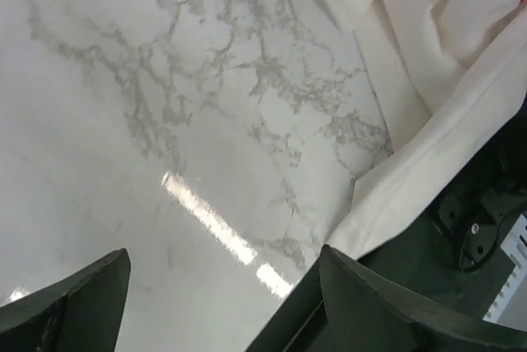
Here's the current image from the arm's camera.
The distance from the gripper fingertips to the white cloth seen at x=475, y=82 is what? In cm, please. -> Around 21.6 centimetres, I'd say.
